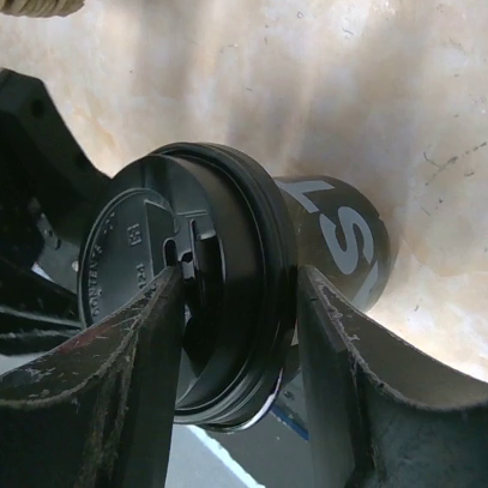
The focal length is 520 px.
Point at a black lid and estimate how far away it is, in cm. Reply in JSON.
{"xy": [196, 217], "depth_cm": 14.4}
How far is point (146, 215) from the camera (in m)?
0.161
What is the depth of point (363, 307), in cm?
21.4
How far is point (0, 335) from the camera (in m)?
0.222
